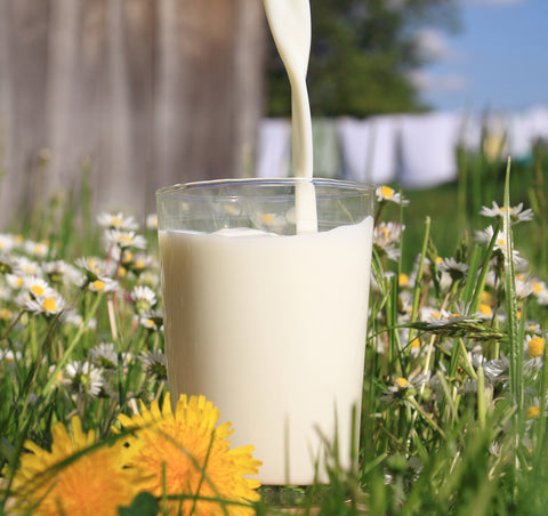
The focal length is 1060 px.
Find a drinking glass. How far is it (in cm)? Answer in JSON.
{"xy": [271, 313], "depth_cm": 35.2}
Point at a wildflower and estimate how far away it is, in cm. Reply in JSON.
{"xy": [498, 243], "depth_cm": 40.3}
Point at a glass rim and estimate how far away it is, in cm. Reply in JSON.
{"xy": [270, 182], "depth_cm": 36.5}
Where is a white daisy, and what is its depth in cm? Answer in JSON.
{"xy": [513, 211], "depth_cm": 41.6}
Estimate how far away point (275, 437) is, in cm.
36.2
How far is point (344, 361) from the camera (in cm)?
36.7
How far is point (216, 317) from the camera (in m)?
0.356
